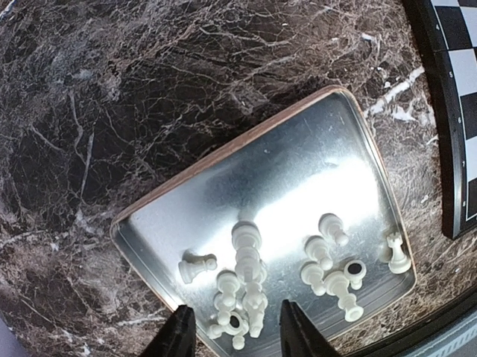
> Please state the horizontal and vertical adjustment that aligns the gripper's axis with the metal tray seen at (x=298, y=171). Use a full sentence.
Aligning the claw with the metal tray seen at (x=298, y=171) in the end effector's frame takes 0.036 metres right and 0.031 metres up.
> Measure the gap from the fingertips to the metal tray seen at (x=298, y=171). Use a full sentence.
Measured from the fingertips, the metal tray is 0.089 metres away.
